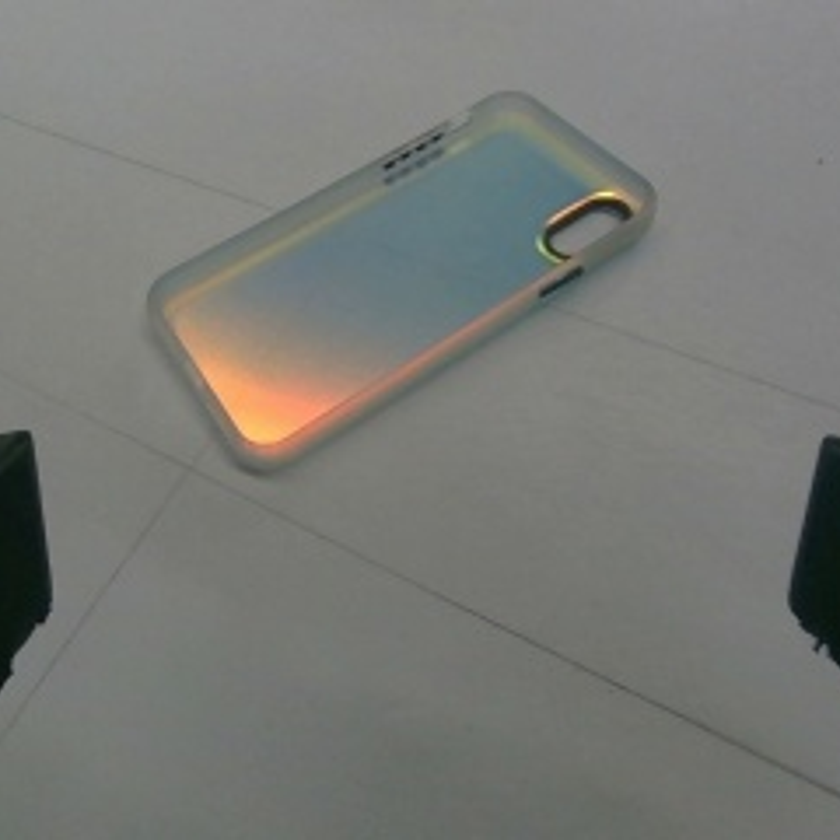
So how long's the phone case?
around 15.6 centimeters
